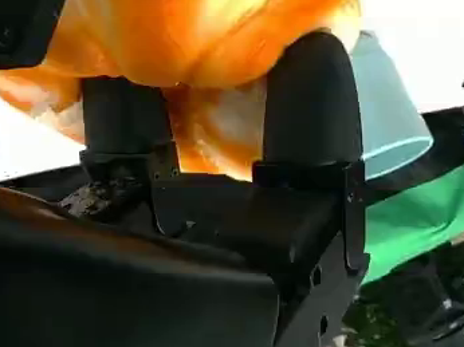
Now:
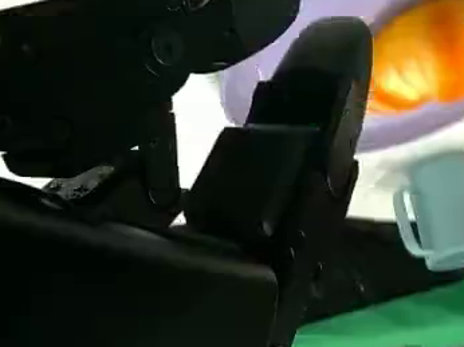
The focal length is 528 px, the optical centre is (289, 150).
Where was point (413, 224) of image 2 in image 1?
hidden
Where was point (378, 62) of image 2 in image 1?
out of view
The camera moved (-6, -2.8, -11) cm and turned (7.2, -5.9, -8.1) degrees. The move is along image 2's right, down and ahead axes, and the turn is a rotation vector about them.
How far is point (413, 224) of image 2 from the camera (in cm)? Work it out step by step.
Match in image 1: hidden, so can't triangulate
Estimated depth: about 49.4 cm
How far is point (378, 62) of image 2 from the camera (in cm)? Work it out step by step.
Match in image 1: out of view, so can't triangulate
Estimated depth: about 29.2 cm
